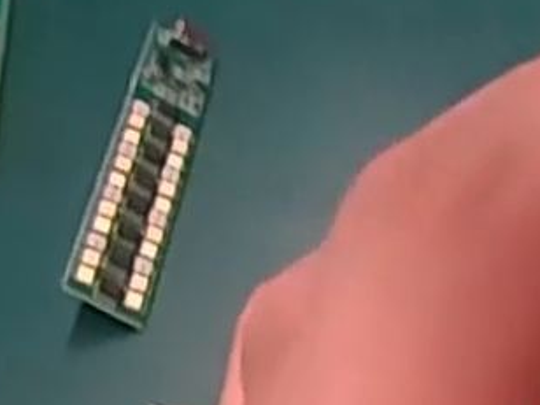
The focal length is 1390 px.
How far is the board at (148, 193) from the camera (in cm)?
29.7
